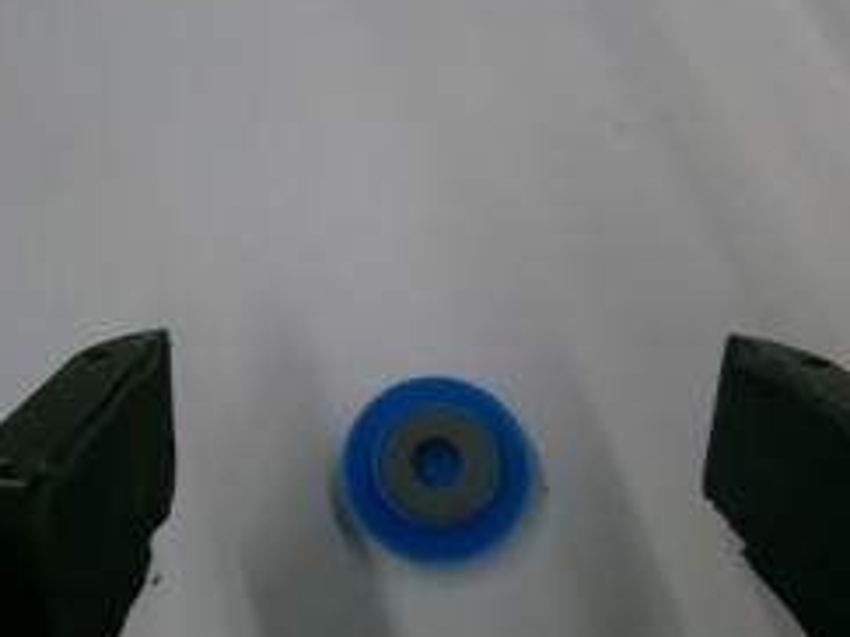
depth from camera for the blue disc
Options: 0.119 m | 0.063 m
0.119 m
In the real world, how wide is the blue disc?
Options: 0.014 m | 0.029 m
0.029 m
